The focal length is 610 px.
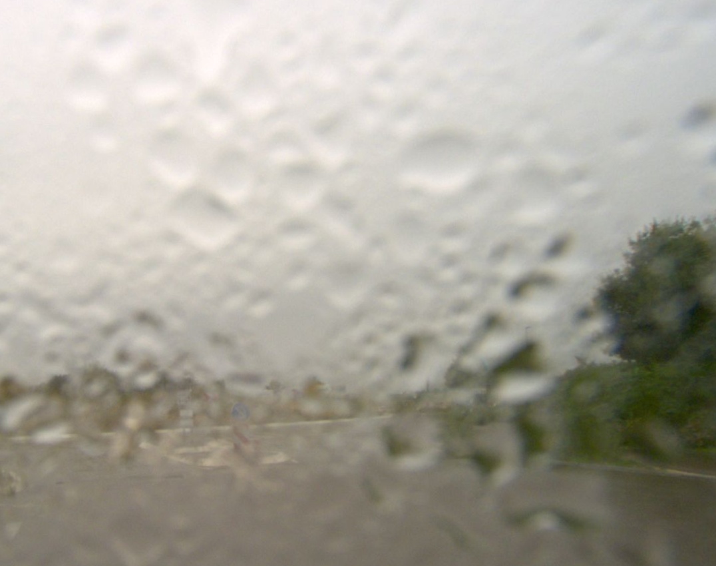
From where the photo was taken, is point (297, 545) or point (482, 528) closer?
point (297, 545)

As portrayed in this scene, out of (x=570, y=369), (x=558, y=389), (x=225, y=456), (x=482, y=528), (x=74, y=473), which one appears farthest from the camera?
(x=570, y=369)

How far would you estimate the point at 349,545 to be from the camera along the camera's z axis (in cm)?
705

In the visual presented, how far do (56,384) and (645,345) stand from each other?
137 ft

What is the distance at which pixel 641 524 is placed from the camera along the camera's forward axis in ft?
27.7

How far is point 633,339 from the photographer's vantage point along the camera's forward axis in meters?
22.7

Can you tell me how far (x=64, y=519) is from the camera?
8846mm

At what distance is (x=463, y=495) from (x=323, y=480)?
322cm

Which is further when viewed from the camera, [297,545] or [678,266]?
[678,266]

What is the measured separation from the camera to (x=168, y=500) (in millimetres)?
10562

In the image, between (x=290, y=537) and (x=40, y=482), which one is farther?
(x=40, y=482)

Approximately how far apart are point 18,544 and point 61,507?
3265mm

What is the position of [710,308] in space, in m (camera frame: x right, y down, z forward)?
(7.56, 0.87, 17.40)

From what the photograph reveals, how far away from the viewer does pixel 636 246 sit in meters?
23.4

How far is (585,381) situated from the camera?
907 inches

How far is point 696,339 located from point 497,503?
9357 millimetres

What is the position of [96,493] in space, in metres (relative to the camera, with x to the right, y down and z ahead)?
(-5.57, 4.41, 11.78)

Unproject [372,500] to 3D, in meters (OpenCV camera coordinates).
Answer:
(0.24, 3.66, 10.46)

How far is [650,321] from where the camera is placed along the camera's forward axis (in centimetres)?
2224

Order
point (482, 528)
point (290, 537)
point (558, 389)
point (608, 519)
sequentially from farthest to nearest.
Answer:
point (558, 389) → point (608, 519) → point (482, 528) → point (290, 537)

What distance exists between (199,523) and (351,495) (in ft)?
11.0

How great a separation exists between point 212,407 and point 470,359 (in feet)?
144

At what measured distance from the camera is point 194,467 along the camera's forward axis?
1571 centimetres
